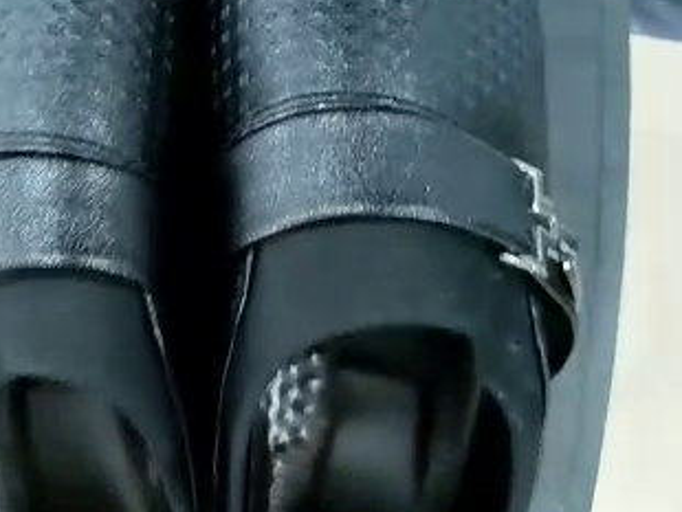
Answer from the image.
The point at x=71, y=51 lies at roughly 14.3 centimetres from the camera.
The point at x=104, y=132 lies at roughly 14.1 centimetres from the camera.
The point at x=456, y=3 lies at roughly 15.5 centimetres from the camera.
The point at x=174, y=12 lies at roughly 16.1 centimetres from the camera.
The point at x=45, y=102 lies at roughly 13.8 centimetres from the camera.
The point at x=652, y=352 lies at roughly 32.8 centimetres from the camera.
